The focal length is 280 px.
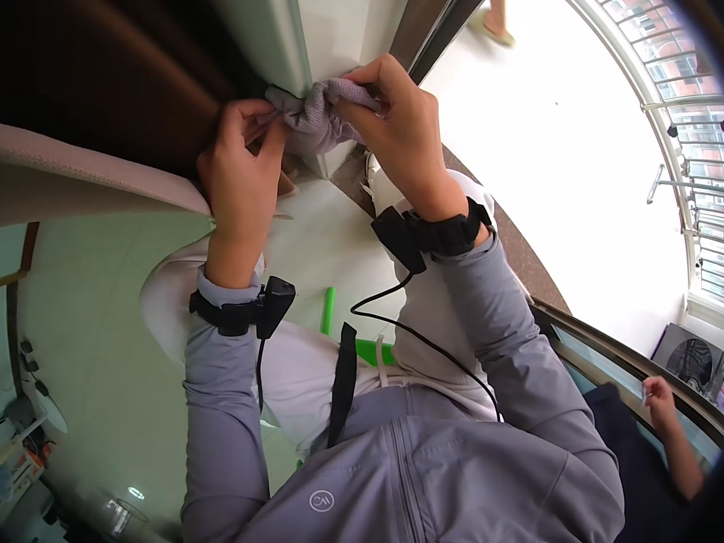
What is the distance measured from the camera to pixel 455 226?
8.64 inches

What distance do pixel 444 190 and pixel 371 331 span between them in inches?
24.36

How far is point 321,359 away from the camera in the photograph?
15.17 inches

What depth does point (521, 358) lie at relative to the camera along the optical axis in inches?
9.23

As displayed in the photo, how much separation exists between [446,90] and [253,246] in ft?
2.614

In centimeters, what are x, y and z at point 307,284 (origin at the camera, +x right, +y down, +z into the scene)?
(-14.6, 3.6, 73.7)

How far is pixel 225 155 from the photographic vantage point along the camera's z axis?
0.165m

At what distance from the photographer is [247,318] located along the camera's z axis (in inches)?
9.96

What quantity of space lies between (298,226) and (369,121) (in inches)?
21.36

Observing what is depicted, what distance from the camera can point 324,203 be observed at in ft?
2.280

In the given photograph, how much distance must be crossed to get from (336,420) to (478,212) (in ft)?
1.032

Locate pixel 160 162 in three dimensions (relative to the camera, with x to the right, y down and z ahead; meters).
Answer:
(-0.152, -0.085, 0.160)

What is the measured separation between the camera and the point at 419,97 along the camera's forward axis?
16.1 centimetres

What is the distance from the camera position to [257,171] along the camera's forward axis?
190 millimetres

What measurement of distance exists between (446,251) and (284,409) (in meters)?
0.287

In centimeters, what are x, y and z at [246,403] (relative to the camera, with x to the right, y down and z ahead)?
(-12.8, 15.2, 27.2)

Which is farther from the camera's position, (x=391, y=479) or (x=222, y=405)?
(x=222, y=405)

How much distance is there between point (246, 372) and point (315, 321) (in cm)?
48.8

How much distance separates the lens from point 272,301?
0.909ft
